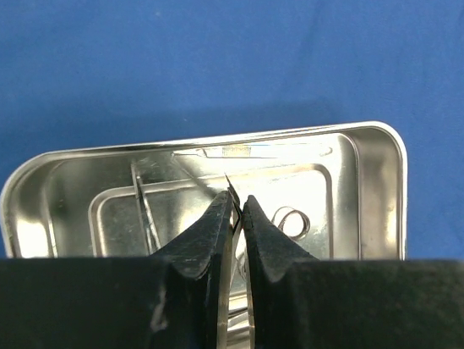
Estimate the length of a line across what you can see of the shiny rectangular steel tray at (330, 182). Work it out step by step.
True span ~ 23.6 cm
Edge pixels: (2, 190), (406, 190)
Apparent span = 406 - 2 = 404 px
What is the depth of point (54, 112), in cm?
19.9
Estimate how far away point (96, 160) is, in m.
0.21
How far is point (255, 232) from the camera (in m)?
0.10
